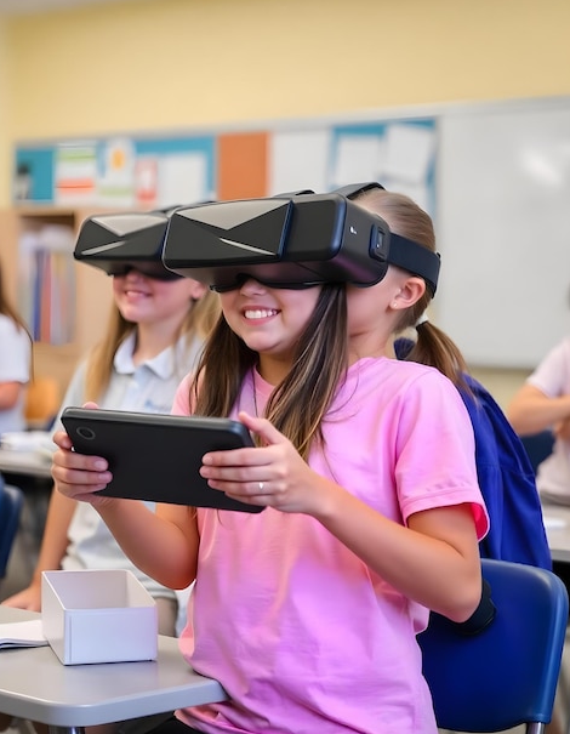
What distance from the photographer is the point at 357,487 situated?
4.47 feet

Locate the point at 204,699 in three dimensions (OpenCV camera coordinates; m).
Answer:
(-0.09, 0.37, 1.33)

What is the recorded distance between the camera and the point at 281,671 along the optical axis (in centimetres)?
133

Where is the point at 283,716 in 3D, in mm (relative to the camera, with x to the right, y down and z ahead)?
(-2, 389, 1335)

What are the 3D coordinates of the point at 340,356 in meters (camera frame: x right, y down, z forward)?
(0.06, -0.01, 1.40)

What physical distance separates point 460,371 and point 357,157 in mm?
3782

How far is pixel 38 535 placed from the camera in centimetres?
424

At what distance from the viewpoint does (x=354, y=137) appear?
17.6ft

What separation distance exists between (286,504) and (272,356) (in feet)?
1.17

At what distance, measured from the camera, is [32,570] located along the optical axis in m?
4.21

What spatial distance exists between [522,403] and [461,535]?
6.43 ft

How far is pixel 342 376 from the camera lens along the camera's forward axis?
143cm

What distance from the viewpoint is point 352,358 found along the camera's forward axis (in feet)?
4.85

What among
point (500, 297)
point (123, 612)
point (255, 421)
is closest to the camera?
point (255, 421)

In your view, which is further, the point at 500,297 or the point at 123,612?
the point at 500,297

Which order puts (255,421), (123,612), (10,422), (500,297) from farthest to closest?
(500,297) → (10,422) → (123,612) → (255,421)

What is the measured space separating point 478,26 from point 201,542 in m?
4.02

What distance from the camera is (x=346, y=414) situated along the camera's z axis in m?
1.40

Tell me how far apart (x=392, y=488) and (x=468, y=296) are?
386 centimetres

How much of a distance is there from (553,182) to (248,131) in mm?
1534

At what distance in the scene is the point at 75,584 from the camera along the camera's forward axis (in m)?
1.47

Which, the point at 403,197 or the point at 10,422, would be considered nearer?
the point at 403,197
